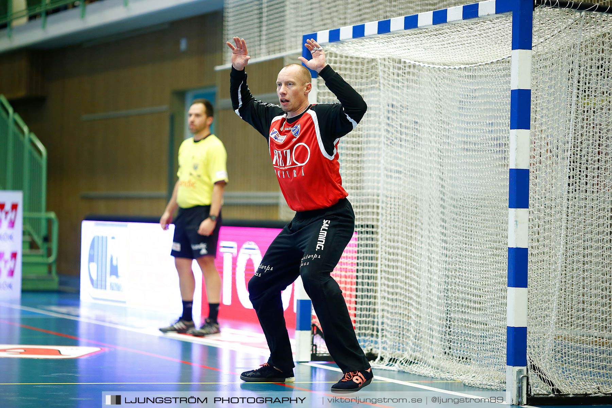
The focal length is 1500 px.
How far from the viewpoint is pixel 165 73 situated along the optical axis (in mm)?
29172

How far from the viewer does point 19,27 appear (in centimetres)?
3353

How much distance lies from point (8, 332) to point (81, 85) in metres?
19.6

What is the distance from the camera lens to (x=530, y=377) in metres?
9.07

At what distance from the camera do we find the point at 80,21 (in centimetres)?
2997

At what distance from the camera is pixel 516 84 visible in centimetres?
866

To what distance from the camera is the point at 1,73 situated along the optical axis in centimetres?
3512

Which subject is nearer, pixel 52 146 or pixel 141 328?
pixel 141 328

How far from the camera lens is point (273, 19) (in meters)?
19.6

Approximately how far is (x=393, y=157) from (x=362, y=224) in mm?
784

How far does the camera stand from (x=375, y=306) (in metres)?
12.2

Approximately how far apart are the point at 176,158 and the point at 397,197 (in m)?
17.1

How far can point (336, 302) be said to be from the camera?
8.65 meters

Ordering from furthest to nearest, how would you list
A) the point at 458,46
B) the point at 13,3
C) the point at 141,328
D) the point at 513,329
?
the point at 13,3 > the point at 141,328 > the point at 458,46 > the point at 513,329

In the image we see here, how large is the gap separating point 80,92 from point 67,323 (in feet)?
59.7

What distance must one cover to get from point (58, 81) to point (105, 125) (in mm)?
2763

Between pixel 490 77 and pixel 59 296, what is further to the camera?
pixel 59 296

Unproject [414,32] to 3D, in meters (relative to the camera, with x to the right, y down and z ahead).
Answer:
(0.74, -1.17, 10.28)

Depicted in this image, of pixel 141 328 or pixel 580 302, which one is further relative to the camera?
pixel 141 328

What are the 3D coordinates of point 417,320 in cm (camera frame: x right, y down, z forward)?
(85, 89, 1152)

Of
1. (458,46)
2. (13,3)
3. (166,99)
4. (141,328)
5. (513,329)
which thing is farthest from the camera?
(13,3)

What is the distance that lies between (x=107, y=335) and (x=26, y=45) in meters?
20.2

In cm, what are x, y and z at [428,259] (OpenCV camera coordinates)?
(94, 43, 1152)
